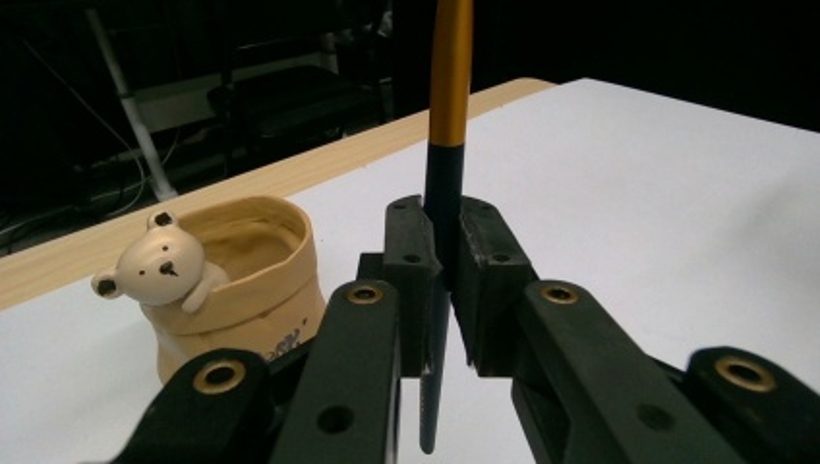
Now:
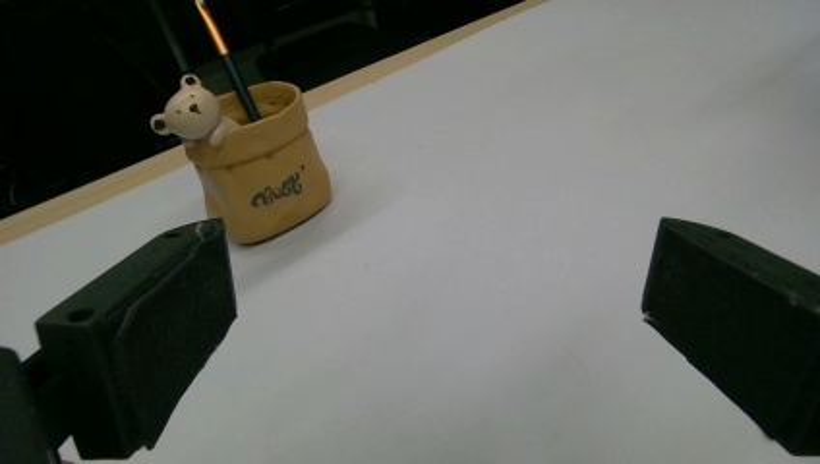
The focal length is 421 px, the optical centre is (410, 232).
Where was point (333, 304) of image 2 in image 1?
out of view
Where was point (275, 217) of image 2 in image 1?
hidden
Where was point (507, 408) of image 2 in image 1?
out of view
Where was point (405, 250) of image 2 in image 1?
[439, 446]
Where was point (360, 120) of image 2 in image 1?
[354, 220]
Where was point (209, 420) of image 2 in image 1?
out of view
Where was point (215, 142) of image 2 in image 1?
[192, 306]
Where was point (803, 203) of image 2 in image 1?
out of view
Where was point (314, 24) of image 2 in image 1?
[273, 62]
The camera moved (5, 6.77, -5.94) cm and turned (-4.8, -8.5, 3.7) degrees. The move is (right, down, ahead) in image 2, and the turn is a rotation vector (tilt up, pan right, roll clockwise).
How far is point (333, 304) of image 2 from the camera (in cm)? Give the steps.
Match in image 1: out of view, so can't triangulate
Estimated depth ≈ 22.7 cm
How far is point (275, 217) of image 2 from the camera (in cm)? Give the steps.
Match in image 1: hidden, so can't triangulate
Estimated depth ≈ 26.8 cm
